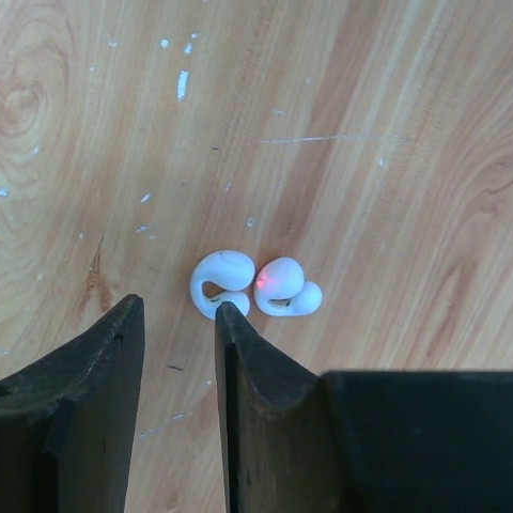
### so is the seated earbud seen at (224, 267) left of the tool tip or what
No.

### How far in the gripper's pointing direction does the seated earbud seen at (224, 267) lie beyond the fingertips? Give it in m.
Approximately 0.02 m.

